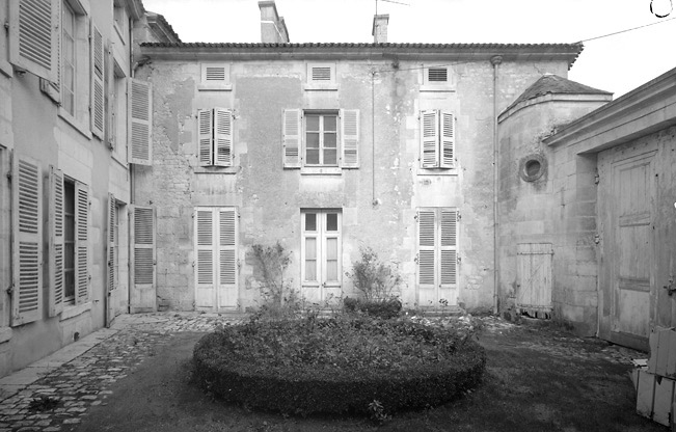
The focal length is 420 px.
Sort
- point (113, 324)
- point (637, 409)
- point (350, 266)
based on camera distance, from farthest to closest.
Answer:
point (350, 266) > point (113, 324) > point (637, 409)

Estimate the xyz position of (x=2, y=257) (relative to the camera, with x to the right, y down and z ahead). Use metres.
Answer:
(-3.90, 0.48, 4.89)

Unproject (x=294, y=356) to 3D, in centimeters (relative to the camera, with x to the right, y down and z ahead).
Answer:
(-48, 154, 461)

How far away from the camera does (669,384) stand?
385 cm

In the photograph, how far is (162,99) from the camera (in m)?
10.1

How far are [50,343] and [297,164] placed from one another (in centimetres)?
594

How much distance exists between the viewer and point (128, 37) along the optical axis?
970 cm

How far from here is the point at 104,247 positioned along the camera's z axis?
7.98 metres

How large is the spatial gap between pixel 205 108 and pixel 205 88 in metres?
0.47

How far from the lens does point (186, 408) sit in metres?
4.25

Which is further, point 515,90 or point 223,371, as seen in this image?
point 515,90

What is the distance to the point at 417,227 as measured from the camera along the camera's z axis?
10.1 meters

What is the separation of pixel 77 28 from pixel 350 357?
23.0 ft

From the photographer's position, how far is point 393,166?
10125 millimetres

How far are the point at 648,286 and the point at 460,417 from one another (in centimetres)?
432

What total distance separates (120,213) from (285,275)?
395 cm

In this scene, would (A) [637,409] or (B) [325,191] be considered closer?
(A) [637,409]

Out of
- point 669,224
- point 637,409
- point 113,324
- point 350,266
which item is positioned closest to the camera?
point 637,409

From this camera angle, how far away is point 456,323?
763 centimetres

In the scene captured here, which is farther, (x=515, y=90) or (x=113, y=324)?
(x=515, y=90)

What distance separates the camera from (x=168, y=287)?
991cm

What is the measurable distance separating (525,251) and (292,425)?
6.82 meters

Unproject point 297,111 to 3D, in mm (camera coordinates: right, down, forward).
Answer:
(-969, -2497, 10078)
